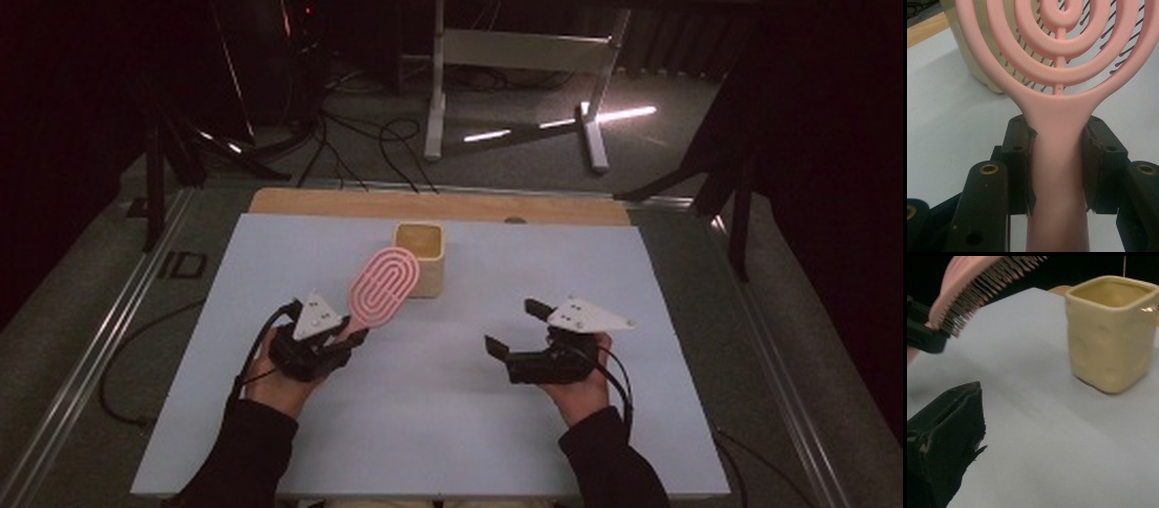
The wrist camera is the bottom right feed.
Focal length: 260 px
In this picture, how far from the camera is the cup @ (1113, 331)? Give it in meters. 0.239 m
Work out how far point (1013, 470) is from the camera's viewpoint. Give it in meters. 0.243 m
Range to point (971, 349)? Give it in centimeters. 43.6 cm
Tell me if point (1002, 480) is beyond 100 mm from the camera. Yep
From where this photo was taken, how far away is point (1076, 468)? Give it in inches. 9.1 in
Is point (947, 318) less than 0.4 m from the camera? Yep
